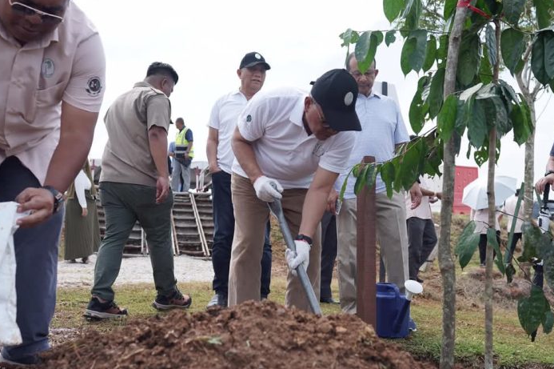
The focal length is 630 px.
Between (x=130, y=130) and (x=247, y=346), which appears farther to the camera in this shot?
(x=130, y=130)

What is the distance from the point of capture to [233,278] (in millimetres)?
3851

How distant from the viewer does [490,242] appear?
254 cm

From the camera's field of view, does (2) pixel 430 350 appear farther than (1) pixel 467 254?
Yes

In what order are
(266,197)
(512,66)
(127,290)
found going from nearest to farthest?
1. (512,66)
2. (266,197)
3. (127,290)

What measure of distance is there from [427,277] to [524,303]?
24.6 feet

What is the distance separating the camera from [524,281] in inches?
353

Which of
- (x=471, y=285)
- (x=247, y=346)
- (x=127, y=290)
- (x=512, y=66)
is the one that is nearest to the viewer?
(x=247, y=346)

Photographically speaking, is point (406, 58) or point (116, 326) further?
point (116, 326)

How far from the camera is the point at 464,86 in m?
2.78

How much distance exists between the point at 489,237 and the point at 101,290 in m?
2.94

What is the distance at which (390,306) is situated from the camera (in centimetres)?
427

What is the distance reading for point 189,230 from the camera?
12226 millimetres

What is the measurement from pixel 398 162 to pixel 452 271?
62 cm

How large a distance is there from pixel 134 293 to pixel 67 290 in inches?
25.7

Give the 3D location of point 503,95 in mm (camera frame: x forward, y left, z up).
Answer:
(2492, -901, 353)

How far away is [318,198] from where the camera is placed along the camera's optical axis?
142 inches

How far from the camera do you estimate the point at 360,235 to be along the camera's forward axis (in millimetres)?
3806

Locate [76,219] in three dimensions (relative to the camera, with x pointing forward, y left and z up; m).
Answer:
(7.99, 2.54, -0.45)

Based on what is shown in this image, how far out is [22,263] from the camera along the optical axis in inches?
108

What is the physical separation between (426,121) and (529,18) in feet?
31.5

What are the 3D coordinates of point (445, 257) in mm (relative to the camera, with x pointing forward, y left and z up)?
(2686, -724, -312)

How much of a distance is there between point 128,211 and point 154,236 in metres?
0.28
